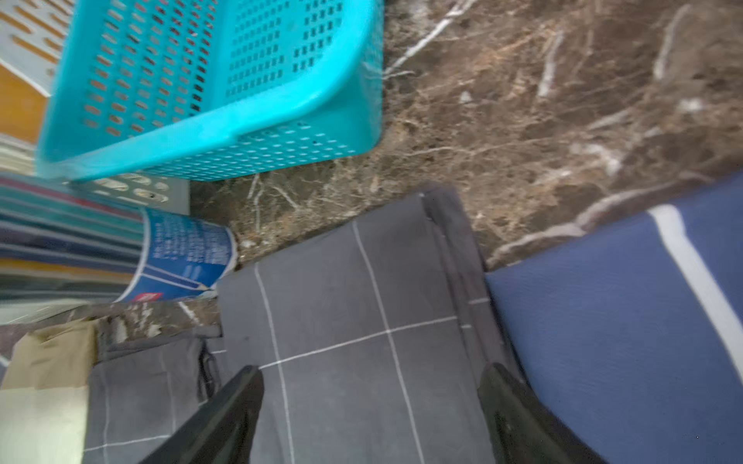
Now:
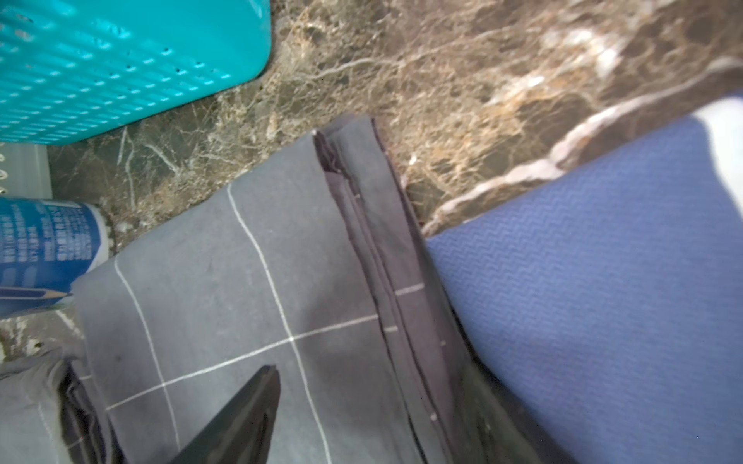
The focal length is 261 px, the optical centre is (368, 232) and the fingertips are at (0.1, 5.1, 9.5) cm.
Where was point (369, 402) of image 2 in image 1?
[447, 378]
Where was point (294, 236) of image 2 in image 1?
[398, 259]
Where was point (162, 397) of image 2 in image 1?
[276, 371]
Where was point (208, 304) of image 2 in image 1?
[325, 303]
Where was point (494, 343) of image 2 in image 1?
[531, 341]
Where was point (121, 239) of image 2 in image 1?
[244, 252]
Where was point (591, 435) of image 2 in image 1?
[591, 401]
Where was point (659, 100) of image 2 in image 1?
[648, 193]
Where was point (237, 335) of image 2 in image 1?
[347, 326]
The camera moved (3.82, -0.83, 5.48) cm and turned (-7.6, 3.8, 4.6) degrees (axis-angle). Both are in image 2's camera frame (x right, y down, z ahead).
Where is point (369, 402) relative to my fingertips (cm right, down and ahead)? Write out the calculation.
Same point in image 1: (447, 378)
Lens distortion: small
Without the rotation = (447, 378) rotated by (7.6, -3.8, -4.6) degrees = (434, 328)
Parallax in y = 328 - 402 = -74 px
Pixels from centre = 328 - 232 = 96 px
Depth = (focal length × move down - pixels from centre × move ahead) / parallax = (261 × (-0.83) - 96 × 5.48) / (-74) = (-216.63 - 526.08) / (-74) = -742.71 / (-74) = 10.0 cm
Right of the camera ≈ 0.1 cm
Down from the camera ≈ 6.1 cm
From the fingertips = (right, down, depth) - fingertips = (0.1, 6.1, 10.0) - (0.1, 5.1, 9.5) = (0.0, 1.0, 0.5) cm
Between the fingers? maybe
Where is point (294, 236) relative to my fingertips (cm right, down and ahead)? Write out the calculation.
Same point in image 1: (398, 259)
Lens distortion: small
Without the rotation = (398, 259) rotated by (7.6, -3.8, -4.6) degrees = (381, 222)
Parallax in x = 381 - 294 = 87 px
Pixels from centre = 381 - 368 = 13 px
Depth = (focal length × move right - pixels from centre × move ahead) / parallax = (261 × 3.82 - 13 × 5.48) / 87 = (997.02 - 71.24) / 87 = 925.78 / 87 = 10.6 cm
Right of the camera = (x - centre x) × depth / focal length = (294 - 368) × 10.6 / 261 = -3.0 cm
Down from the camera = (y - centre y) × depth / focal length = (236 - 232) × 10.6 / 261 = 0.2 cm
From the fingertips = (right, down, depth) - fingertips = (-3.0, 0.2, 10.6) - (0.1, 5.1, 9.5) = (-3.1, -4.9, 1.1) cm
Between the fingers? no
